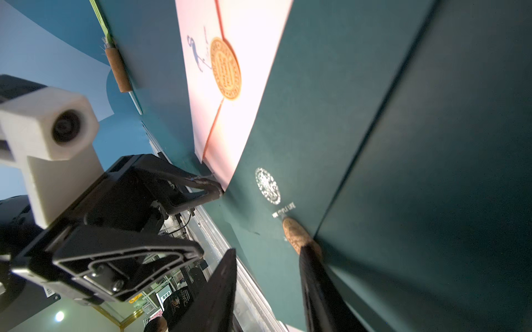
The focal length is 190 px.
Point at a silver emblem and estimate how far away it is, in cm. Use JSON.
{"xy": [266, 183], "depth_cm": 9.9}
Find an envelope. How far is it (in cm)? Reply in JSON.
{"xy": [248, 23], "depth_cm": 6.5}
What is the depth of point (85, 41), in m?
0.482
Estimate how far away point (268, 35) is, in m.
0.060
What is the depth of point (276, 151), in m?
0.081
